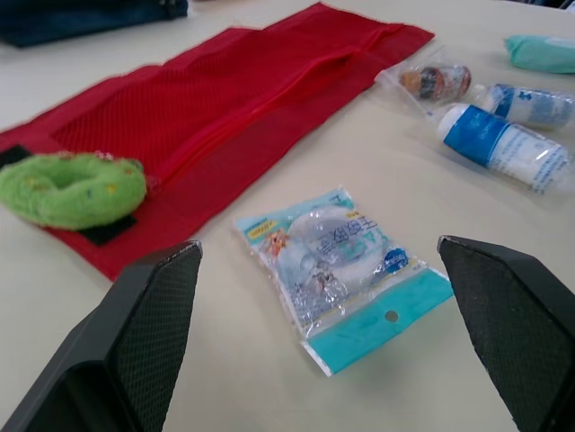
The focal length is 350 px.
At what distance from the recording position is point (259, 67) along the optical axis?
340 millimetres

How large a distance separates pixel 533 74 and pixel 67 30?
1.719ft

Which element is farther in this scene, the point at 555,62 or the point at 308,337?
the point at 555,62

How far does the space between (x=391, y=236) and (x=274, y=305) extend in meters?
0.079

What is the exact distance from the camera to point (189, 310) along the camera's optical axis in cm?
9.1

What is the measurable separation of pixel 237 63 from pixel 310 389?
0.308m

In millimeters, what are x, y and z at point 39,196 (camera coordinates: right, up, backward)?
(-119, 10, -165)

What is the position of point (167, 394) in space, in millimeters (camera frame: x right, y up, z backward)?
(-26, -38, -75)

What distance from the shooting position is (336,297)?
164 millimetres

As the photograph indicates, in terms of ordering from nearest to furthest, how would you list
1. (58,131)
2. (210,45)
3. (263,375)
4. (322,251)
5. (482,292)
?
1. (482,292)
2. (263,375)
3. (322,251)
4. (58,131)
5. (210,45)

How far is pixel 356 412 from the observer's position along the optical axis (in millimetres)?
128

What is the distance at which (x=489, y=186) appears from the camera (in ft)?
0.763

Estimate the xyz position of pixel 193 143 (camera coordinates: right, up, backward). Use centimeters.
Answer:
(-6.4, 5.0, -23.7)

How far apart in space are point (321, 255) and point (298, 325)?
0.119 ft

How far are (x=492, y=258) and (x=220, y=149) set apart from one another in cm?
19.1

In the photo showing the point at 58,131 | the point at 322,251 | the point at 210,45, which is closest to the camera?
the point at 322,251

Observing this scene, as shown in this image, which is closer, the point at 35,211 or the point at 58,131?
the point at 35,211

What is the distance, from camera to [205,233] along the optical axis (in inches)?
7.40

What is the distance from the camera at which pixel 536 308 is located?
0.063m

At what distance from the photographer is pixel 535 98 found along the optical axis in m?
0.282

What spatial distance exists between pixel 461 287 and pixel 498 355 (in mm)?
20

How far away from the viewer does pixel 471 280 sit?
0.282 ft

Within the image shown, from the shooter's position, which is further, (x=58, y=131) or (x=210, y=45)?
(x=210, y=45)
